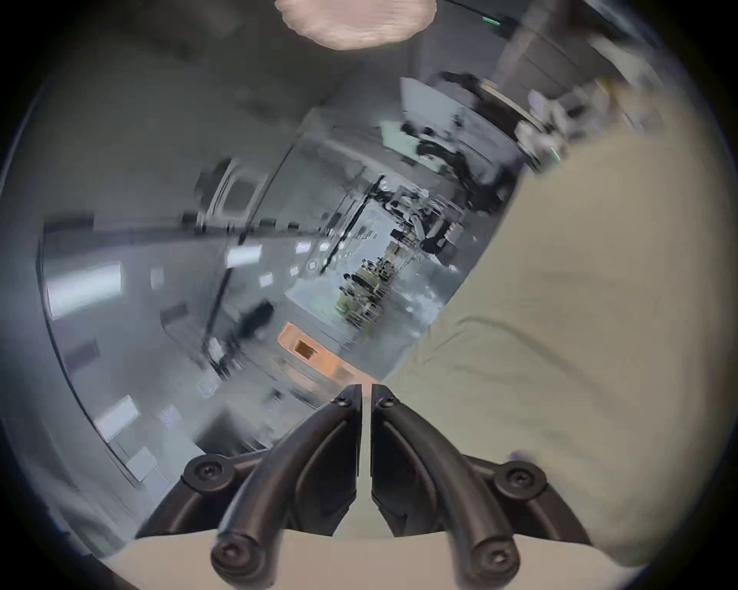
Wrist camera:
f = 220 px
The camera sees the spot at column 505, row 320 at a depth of 0.52 meters.
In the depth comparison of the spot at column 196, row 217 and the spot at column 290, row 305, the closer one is the spot at column 196, row 217.
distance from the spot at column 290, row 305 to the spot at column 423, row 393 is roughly 7.05 meters
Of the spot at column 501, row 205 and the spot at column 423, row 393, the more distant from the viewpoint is the spot at column 501, row 205.
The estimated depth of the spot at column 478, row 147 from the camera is 2.47 meters.
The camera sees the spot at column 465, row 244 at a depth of 2.78 meters.
